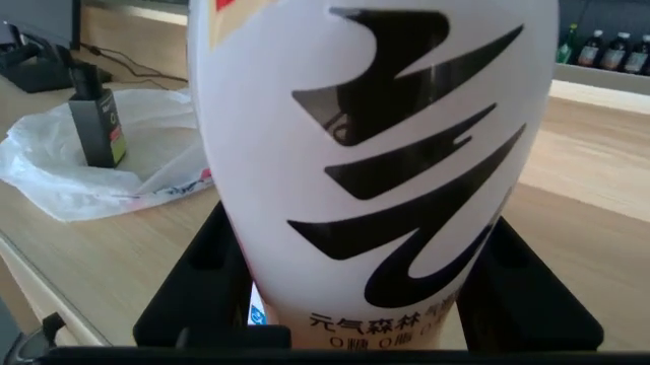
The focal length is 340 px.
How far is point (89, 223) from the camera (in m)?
0.366
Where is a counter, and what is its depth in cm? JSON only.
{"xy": [589, 204], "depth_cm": 48.0}
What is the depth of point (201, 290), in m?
0.075
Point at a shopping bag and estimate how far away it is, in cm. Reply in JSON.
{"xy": [60, 178], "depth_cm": 35.3}
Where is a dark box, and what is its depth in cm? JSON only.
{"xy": [96, 127], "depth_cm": 43.5}
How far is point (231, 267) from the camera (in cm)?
8.2
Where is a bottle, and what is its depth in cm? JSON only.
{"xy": [376, 172], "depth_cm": 5.7}
